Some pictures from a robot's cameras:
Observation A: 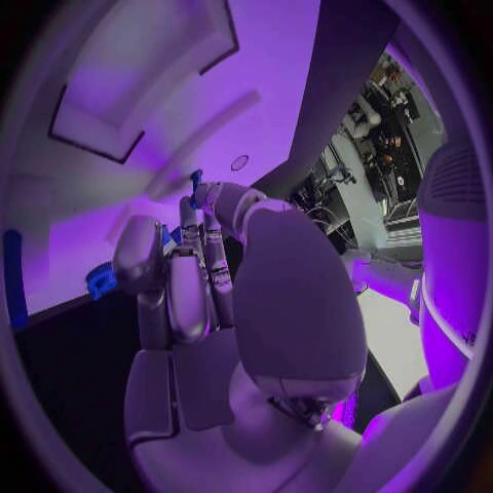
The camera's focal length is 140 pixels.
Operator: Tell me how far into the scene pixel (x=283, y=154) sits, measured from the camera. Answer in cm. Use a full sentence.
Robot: The estimated depth of pixel (x=283, y=154) from the camera is 19.5 centimeters.
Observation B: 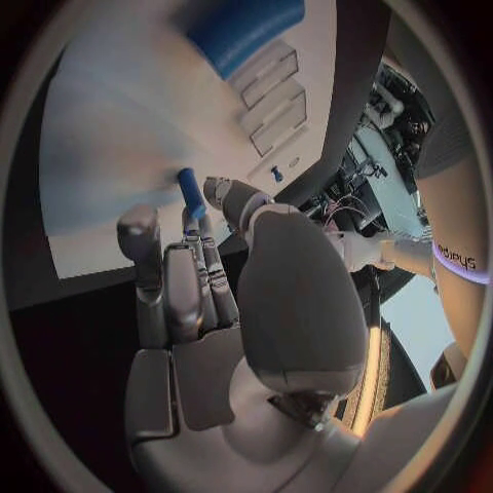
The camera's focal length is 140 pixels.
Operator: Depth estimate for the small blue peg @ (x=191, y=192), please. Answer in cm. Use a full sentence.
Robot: Seen from the camera, the small blue peg @ (x=191, y=192) lies at a depth of 11.1 centimeters.
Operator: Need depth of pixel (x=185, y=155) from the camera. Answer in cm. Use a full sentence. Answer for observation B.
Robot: Seen from the camera, pixel (x=185, y=155) lies at a depth of 11.1 centimeters.
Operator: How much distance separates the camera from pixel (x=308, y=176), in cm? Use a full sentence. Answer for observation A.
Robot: The picture puts pixel (x=308, y=176) at a depth of 47.5 centimeters.
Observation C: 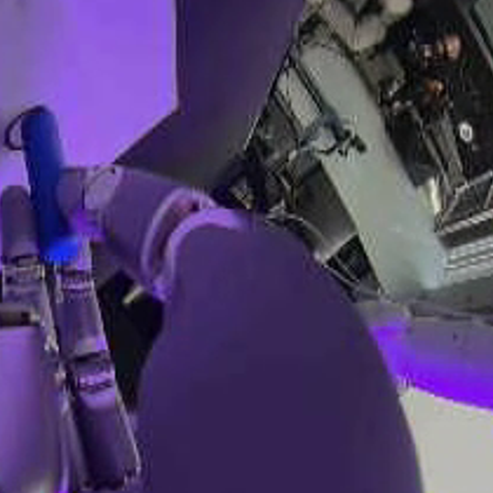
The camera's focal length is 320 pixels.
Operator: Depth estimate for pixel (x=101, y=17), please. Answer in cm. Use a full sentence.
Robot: Pixel (x=101, y=17) appears at a camera distance of 10.6 centimeters.
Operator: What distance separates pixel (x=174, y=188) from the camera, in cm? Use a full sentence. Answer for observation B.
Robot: Pixel (x=174, y=188) sits 13.4 centimeters from the camera.
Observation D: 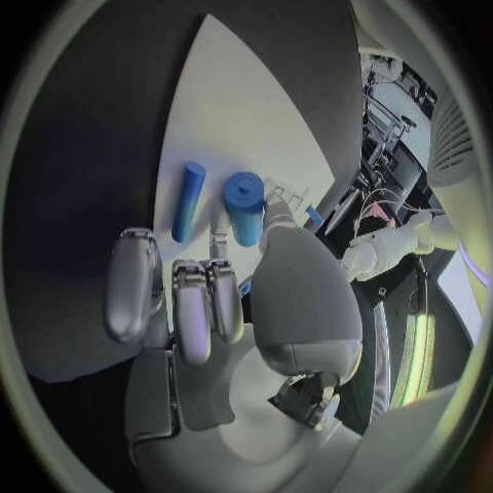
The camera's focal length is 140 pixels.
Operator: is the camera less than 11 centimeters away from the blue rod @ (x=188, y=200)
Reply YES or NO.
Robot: YES
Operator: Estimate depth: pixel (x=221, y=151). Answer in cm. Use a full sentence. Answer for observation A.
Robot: The estimated depth of pixel (x=221, y=151) from the camera is 10.9 centimeters.
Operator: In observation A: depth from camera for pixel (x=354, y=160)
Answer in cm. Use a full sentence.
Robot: The distance from the camera to pixel (x=354, y=160) is 189.8 centimeters.
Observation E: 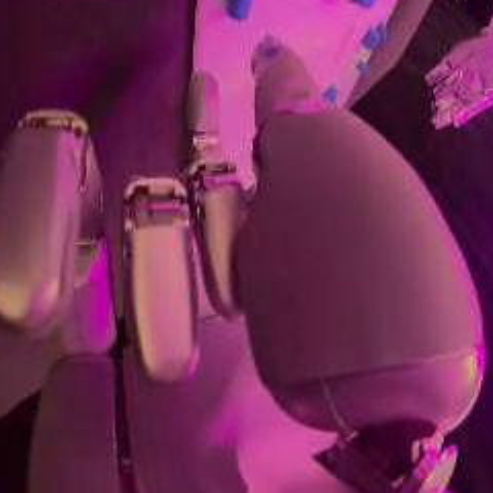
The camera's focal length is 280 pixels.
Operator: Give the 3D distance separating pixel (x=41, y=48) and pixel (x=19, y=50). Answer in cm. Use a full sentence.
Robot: In the real scene, pixel (x=41, y=48) and pixel (x=19, y=50) are separated by 1.0 centimeters, point to point.
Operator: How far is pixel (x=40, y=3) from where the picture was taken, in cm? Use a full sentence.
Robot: Along the camera's viewing axis, pixel (x=40, y=3) is 6.7 centimeters out.
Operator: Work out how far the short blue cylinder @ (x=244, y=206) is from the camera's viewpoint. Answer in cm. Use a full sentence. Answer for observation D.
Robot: Along the camera's viewing axis, the short blue cylinder @ (x=244, y=206) is 11.2 centimeters out.
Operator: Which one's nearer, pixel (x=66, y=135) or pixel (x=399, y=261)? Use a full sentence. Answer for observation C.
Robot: Between pixel (x=66, y=135) and pixel (x=399, y=261), the one that comes first in depth is pixel (x=66, y=135).
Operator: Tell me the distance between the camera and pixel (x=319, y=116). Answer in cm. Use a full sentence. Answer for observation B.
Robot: From the look of it, pixel (x=319, y=116) is 15.6 centimeters from the camera.
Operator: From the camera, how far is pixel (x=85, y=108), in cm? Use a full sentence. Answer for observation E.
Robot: From the lens, pixel (x=85, y=108) is about 11.7 centimeters away.
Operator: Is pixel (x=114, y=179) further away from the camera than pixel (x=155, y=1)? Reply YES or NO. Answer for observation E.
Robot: YES
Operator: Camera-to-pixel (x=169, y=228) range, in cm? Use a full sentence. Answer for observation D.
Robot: The camera sees pixel (x=169, y=228) at a depth of 10.6 centimeters.
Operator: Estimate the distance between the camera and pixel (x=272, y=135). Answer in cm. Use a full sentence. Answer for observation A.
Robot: Relative to the camera, pixel (x=272, y=135) sits at a depth of 13.5 centimeters.
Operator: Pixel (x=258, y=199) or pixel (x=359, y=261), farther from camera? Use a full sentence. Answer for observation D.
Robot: Between pixel (x=258, y=199) and pixel (x=359, y=261), the one lying at greater depth is pixel (x=359, y=261).
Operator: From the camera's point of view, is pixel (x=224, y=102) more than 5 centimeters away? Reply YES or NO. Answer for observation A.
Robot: YES
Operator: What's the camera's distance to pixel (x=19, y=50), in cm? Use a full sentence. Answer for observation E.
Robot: Looking through the camera, pixel (x=19, y=50) is about 7.4 centimeters away.
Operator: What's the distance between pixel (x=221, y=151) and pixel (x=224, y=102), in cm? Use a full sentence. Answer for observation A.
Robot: The real-world distance between pixel (x=221, y=151) and pixel (x=224, y=102) is approximately 3.9 centimeters.
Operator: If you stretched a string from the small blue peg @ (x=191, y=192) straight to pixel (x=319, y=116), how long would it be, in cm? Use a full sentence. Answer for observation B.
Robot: Measured in 3D, the distance from the small blue peg @ (x=191, y=192) to pixel (x=319, y=116) is 20.5 centimeters.
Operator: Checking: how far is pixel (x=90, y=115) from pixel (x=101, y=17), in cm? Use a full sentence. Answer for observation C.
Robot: The estimated distance from pixel (x=101, y=17) to pixel (x=90, y=115) is 5.2 centimeters.
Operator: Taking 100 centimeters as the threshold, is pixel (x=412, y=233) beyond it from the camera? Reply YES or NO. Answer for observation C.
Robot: YES
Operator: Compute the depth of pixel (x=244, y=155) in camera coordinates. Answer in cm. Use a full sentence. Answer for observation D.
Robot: The camera sees pixel (x=244, y=155) at a depth of 10.6 centimeters.
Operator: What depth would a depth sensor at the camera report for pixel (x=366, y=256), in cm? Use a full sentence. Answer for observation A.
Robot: Along the camera's viewing axis, pixel (x=366, y=256) is 36.1 centimeters out.
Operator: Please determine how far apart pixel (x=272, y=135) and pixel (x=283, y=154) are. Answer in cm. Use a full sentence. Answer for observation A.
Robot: Taking depth into account, pixel (x=272, y=135) and pixel (x=283, y=154) are 6.9 centimeters apart.
